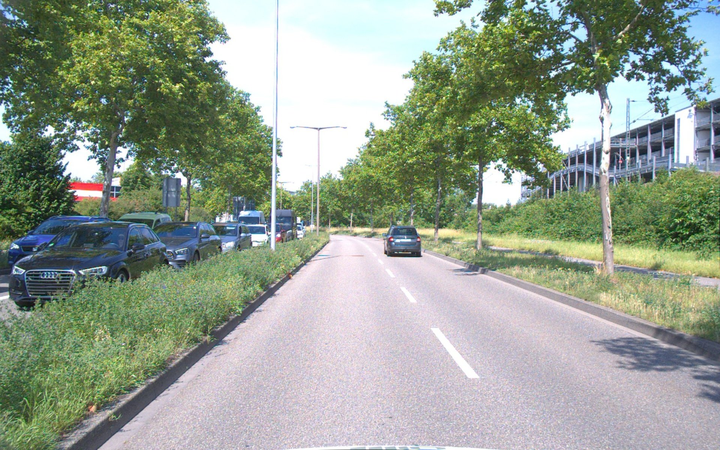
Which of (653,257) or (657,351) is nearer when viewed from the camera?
(657,351)

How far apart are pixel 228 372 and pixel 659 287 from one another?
35.0ft

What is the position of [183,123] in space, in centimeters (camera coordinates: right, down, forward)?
(-824, -420, 2731)

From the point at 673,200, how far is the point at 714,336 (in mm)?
26081

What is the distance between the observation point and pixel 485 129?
90.9 feet

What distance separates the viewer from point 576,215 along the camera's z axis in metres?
48.1

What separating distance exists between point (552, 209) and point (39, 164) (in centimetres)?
4098

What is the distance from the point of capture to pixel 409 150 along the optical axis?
4381cm

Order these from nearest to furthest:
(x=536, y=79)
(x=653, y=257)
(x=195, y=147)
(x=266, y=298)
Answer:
(x=266, y=298)
(x=536, y=79)
(x=653, y=257)
(x=195, y=147)

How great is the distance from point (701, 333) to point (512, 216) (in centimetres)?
6348

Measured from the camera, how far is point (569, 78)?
58.0 ft

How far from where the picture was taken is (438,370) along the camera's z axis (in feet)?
21.5

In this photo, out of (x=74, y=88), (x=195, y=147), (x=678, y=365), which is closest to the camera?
(x=678, y=365)

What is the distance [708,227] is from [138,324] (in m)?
30.4

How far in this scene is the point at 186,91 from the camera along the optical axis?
28.9 meters

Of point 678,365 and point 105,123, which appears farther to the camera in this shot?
point 105,123

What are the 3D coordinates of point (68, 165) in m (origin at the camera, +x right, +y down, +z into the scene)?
(-18.64, -3.33, 37.89)

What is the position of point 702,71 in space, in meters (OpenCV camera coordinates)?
(9.13, -3.88, 16.41)

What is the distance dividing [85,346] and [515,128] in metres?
23.4

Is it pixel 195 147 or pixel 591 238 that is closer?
pixel 195 147

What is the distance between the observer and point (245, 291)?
34.3ft

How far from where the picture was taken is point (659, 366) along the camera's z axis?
22.4 ft

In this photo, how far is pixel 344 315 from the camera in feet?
34.8
